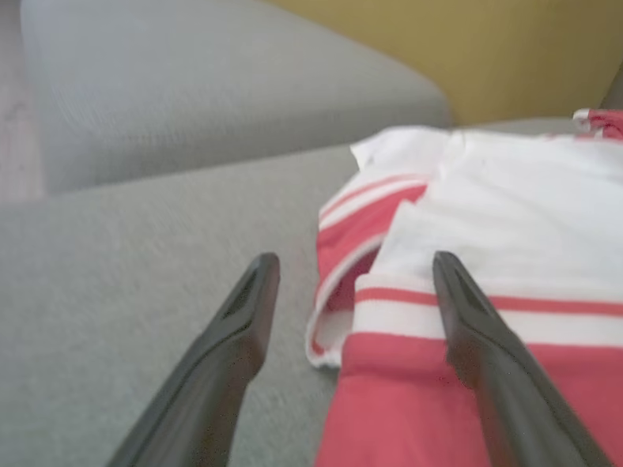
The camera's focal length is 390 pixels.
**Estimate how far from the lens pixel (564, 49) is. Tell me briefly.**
Roughly 21.3 in from the viewpoint.

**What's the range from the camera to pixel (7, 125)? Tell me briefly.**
Looks like 43.5 in.

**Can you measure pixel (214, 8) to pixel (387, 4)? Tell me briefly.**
Roughly 13.3 in.

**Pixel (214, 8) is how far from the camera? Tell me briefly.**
29.9 in or so.

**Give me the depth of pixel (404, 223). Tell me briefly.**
Somewhere near 4.6 in.

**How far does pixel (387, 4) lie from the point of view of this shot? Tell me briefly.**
29.5 in or so.

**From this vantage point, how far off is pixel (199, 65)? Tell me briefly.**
I'd say 19.1 in.

